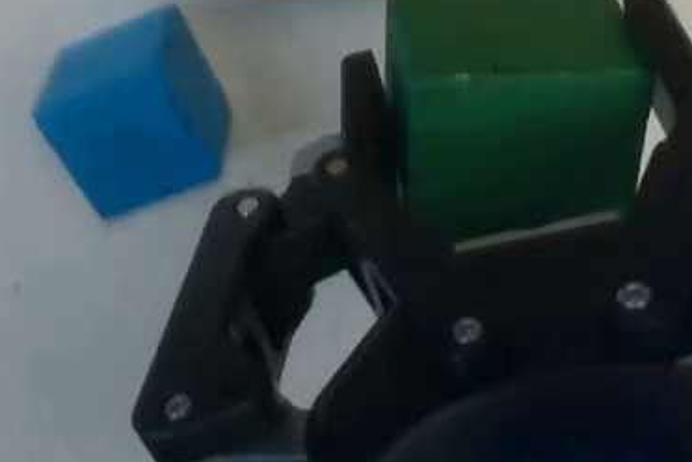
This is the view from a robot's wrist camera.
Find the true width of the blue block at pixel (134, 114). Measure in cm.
6.7 centimetres

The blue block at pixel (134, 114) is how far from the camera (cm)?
38.3 centimetres

